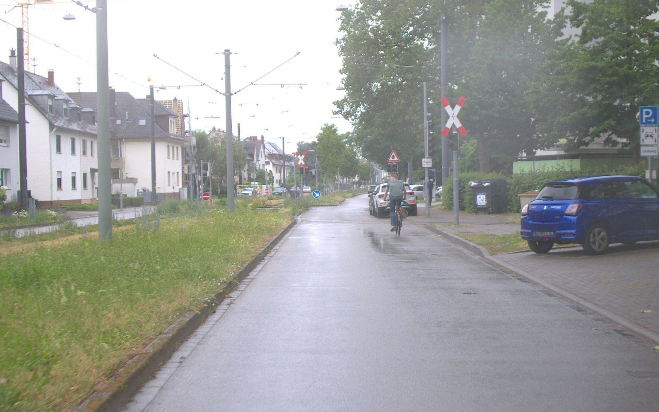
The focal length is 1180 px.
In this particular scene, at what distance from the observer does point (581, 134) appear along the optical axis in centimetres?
4916

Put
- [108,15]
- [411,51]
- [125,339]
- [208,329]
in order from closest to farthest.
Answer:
[125,339] < [208,329] < [108,15] < [411,51]

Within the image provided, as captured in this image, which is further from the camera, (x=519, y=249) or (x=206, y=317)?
(x=519, y=249)

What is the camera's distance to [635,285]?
16.4 metres

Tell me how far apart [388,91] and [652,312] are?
6530cm

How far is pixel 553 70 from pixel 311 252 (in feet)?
91.8

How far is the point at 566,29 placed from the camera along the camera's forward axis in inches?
2070

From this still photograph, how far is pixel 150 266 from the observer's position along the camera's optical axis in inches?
615

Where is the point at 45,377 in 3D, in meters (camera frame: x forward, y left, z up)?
(7.74, 1.86, -1.15)

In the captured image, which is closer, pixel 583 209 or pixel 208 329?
pixel 208 329

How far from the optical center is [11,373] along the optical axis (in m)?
7.76

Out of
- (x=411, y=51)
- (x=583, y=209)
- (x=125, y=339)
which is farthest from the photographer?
(x=411, y=51)

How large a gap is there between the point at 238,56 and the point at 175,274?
34.8m

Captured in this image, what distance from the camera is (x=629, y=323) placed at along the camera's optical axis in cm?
1264

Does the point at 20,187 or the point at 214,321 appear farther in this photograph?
the point at 20,187

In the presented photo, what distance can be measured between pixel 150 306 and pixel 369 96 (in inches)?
2536

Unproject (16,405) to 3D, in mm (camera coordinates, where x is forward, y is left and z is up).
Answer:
(6868, 1817, -1184)

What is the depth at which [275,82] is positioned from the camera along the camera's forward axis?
4975 centimetres

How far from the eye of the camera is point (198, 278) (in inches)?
611

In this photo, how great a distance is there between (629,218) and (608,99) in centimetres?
2676

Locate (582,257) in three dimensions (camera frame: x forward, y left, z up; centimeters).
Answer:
(2198, -476, -103)

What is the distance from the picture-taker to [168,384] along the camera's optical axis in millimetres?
8833

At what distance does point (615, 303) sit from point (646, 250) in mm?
8888
